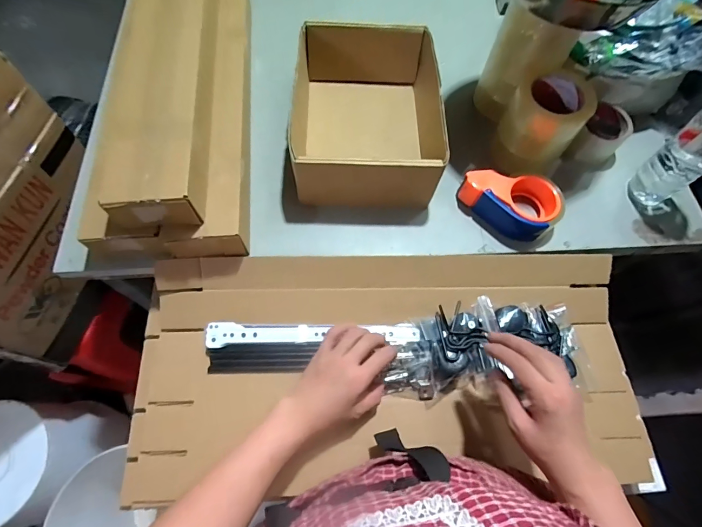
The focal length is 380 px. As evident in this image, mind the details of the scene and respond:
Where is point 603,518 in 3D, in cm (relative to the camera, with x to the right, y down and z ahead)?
(22.8, 22.9, 34.1)

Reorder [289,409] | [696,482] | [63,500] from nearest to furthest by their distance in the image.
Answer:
1. [289,409]
2. [63,500]
3. [696,482]

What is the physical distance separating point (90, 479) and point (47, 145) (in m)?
0.70

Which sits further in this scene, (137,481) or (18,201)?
(18,201)

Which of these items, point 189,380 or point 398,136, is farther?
point 398,136

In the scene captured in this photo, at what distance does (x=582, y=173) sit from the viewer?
0.65 meters

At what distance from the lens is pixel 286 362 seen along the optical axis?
532 mm

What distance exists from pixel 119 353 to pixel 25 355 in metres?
0.22

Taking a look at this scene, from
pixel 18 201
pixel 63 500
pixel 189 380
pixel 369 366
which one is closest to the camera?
pixel 369 366

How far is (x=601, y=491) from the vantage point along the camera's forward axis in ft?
1.15

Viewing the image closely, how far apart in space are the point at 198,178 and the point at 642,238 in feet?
2.20

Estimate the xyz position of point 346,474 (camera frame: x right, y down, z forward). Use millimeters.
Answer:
(-5, 212, 382)

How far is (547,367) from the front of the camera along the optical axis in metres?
0.40

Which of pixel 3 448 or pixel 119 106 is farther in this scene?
pixel 3 448

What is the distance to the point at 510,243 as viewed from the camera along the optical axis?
0.58 meters

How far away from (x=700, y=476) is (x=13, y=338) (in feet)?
5.89

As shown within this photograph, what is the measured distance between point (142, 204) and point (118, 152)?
0.07 meters

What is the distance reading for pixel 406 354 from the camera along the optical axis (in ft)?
1.72

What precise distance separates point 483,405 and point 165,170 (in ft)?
1.69

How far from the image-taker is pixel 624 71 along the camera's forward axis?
630 mm

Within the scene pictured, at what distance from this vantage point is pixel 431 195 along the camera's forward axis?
1.865 ft

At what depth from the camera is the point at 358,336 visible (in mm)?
494

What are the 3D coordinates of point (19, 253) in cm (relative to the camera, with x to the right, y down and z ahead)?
(-53.3, -1.6, 60.9)
